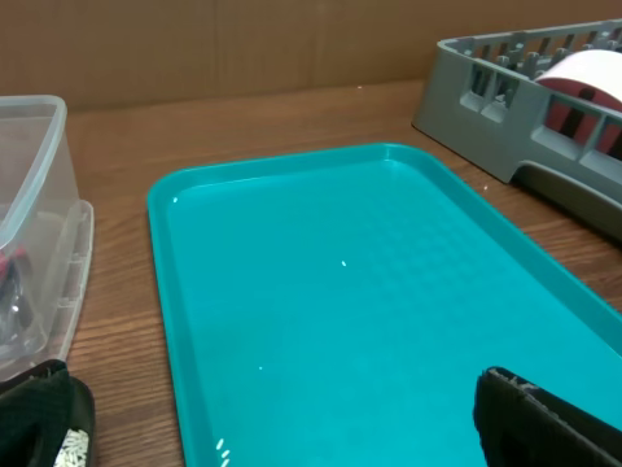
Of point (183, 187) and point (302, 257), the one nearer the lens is point (302, 257).
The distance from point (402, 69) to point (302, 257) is 46.4 centimetres.
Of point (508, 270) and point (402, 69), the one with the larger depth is point (402, 69).
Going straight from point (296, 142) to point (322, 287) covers 24.0 centimetres.
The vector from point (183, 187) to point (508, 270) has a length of 29.7 centimetres.
